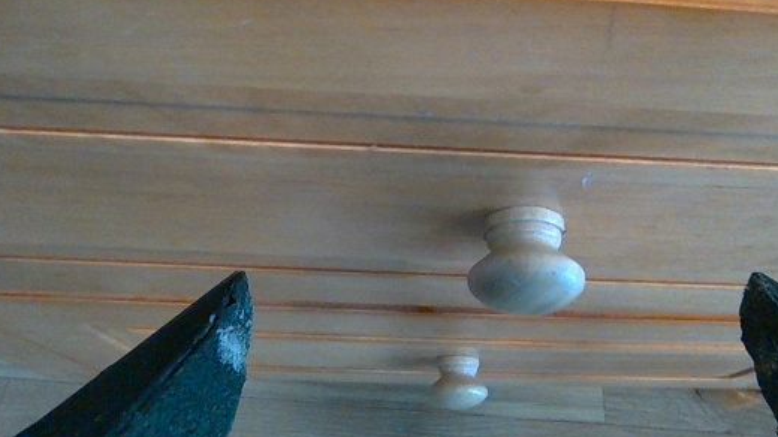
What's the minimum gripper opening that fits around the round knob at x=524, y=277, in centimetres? Approx. 1.9 centimeters.
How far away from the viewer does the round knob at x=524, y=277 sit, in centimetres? Approx. 11.8 centimeters.
